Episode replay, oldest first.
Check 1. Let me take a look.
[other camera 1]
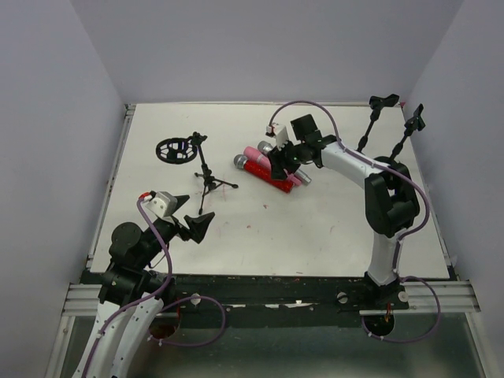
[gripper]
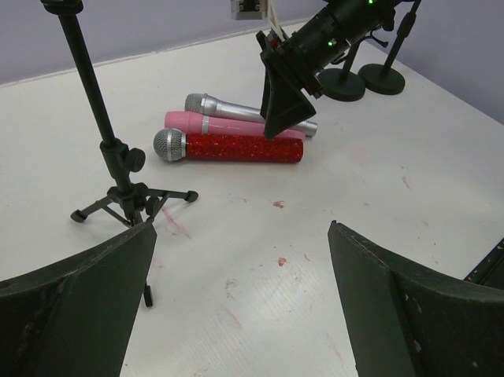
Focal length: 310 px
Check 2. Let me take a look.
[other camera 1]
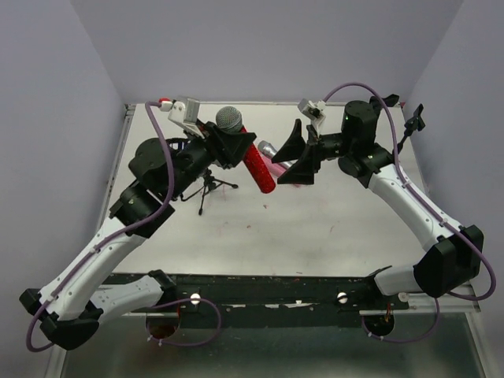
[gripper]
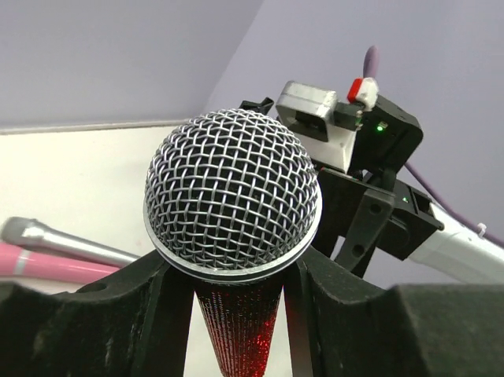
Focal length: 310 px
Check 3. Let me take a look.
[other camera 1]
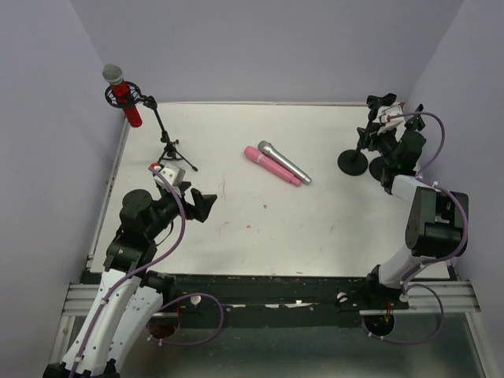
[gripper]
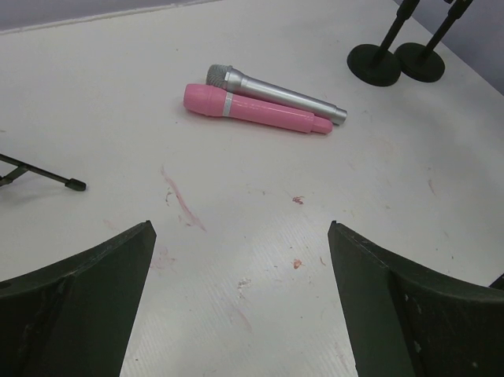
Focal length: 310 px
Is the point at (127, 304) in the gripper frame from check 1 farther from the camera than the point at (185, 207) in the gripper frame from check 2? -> Yep.
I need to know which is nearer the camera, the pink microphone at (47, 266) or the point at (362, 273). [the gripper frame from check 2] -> The point at (362, 273).
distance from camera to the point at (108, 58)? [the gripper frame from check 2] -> 64.6 cm.
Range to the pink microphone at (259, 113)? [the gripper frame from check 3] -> 47.0 cm.
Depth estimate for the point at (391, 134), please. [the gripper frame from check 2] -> 27.8 cm.
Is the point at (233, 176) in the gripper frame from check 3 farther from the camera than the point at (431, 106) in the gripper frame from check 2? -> Nope.
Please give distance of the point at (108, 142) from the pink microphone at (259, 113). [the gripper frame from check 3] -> 22.2 cm.
